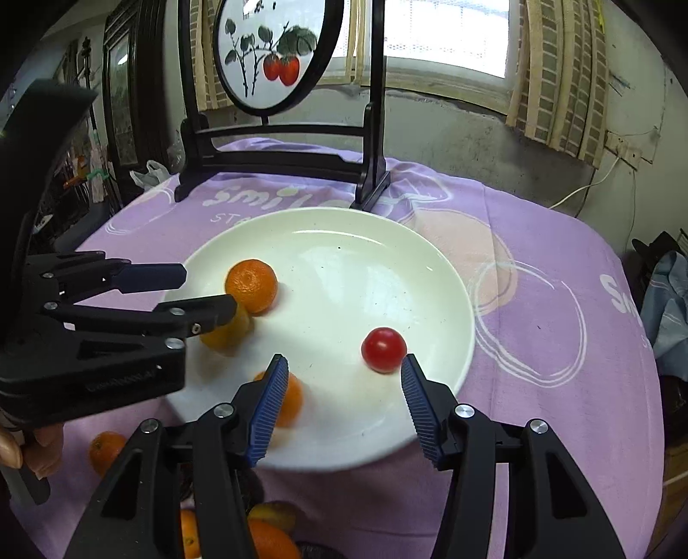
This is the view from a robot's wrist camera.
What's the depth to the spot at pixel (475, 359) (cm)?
18.6 cm.

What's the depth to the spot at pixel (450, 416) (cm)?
7.5 cm.

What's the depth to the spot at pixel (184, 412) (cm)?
12.7 cm.

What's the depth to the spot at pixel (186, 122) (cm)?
33.7 cm.

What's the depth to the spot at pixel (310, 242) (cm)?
27.9 cm.

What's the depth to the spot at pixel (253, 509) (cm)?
10.5 cm.

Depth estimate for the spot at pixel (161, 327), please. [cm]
8.9 cm.

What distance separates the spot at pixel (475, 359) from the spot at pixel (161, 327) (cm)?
20.6 cm.

